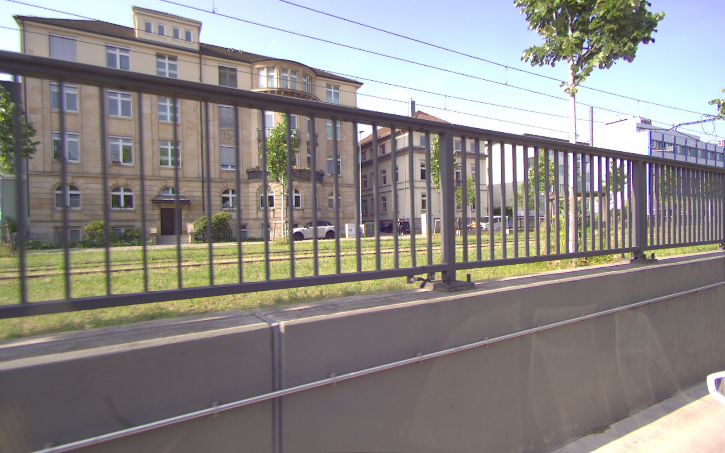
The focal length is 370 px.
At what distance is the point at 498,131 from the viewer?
2549 mm

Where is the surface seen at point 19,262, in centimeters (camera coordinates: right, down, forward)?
(-813, 76, 873)

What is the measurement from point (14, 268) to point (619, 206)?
35.0 feet

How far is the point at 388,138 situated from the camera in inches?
83.4

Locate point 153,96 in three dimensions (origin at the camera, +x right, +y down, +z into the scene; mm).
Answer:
(-836, -503, 1468)

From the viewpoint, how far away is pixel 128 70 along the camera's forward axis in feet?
4.62

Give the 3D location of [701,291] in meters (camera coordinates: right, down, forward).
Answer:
(3.54, 0.63, 3.92)

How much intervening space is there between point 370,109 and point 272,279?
10.8ft

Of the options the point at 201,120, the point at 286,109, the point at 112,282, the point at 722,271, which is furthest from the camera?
the point at 112,282

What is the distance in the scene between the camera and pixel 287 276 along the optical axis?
16.6ft

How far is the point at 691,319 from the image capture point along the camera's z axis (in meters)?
3.78

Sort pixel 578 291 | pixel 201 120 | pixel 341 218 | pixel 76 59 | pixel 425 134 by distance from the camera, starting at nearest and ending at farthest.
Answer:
pixel 76 59 < pixel 201 120 < pixel 425 134 < pixel 578 291 < pixel 341 218

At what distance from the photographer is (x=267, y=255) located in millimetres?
9804

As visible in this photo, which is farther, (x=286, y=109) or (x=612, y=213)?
(x=612, y=213)

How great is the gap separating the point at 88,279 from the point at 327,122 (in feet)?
17.9

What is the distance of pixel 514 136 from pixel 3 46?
266 cm

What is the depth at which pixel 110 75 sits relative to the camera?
147 cm

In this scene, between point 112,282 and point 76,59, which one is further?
point 112,282

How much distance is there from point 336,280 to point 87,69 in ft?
11.7

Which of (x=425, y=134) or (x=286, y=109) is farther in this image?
(x=425, y=134)

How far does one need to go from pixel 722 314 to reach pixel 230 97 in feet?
18.2

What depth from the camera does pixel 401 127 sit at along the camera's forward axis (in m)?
2.21

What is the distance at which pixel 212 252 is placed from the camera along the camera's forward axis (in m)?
11.1
